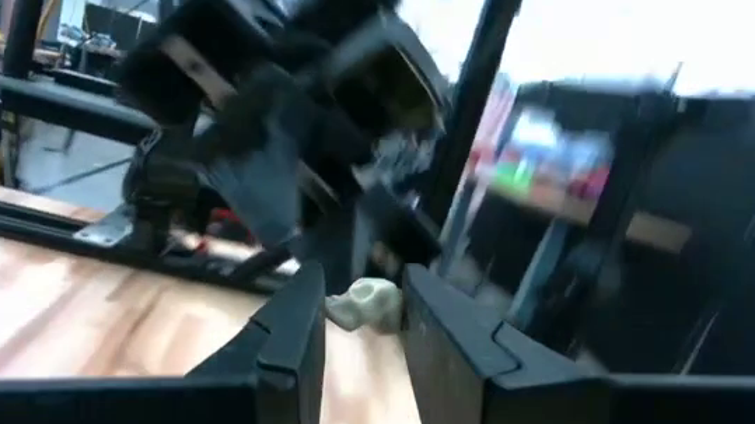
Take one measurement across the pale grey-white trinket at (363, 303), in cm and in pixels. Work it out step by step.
Physical size ≈ 1.1 cm
Edge pixels: (362, 326), (366, 277)
Size in the image = √((366 − 362)² + (326 − 277)²) = 49 px
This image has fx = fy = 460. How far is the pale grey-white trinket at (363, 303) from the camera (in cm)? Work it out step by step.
Depth = focal length × physical size / size in the image = 460 × 1.1 / 49 = 10.3 cm
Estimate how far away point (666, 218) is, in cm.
200.2
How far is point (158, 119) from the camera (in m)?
0.20
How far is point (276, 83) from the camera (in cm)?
18.6
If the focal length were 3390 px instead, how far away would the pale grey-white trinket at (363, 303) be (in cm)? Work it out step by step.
Depth = focal length × physical size / size in the image = 3390 × 1.1 / 49 = 76.1 cm
